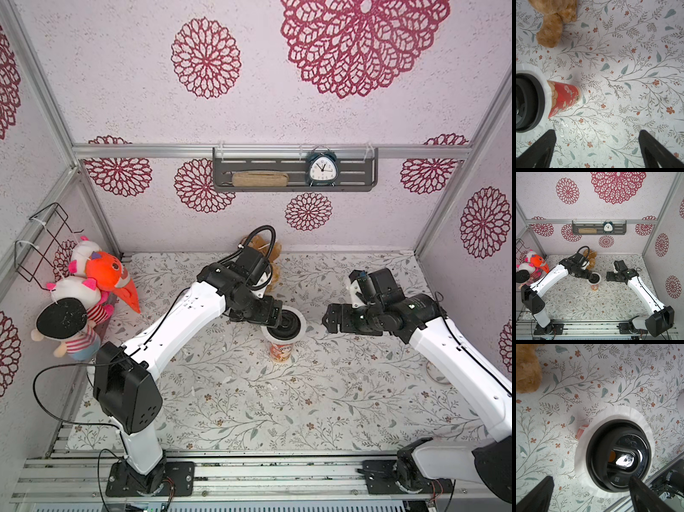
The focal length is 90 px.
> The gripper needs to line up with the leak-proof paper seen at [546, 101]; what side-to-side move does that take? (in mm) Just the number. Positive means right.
-84
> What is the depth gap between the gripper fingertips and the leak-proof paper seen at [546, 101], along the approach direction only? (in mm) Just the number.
60
